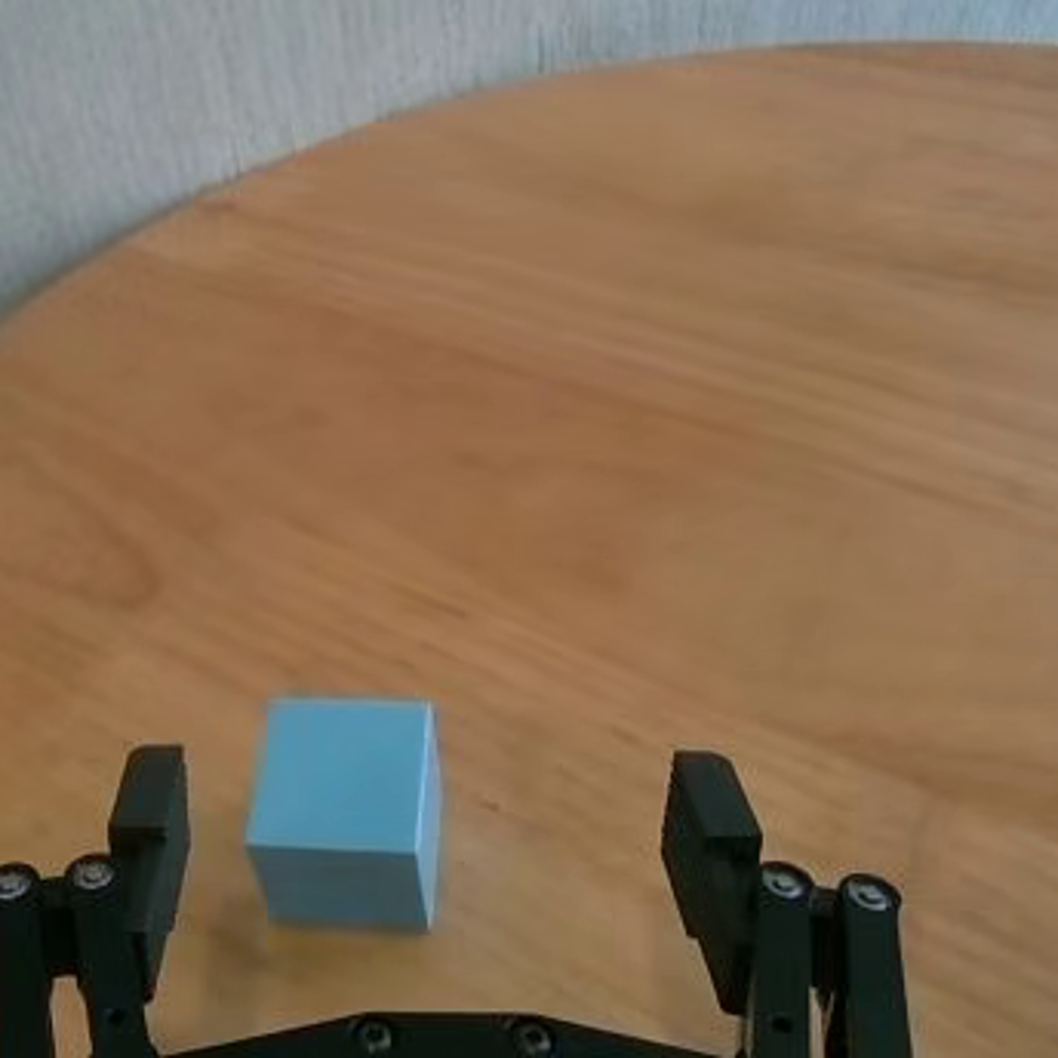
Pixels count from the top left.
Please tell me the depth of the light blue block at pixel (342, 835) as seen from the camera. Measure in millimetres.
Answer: approximately 201 millimetres
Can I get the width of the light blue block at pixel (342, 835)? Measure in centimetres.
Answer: approximately 3.2 centimetres
